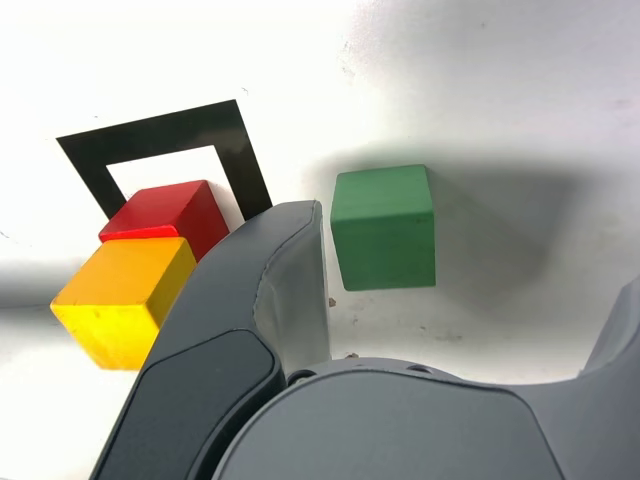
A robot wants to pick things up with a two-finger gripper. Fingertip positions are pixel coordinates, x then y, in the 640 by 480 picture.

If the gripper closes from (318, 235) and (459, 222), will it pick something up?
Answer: Yes

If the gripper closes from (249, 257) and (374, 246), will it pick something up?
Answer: No

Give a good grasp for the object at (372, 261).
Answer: [[320, 220], [454, 207]]

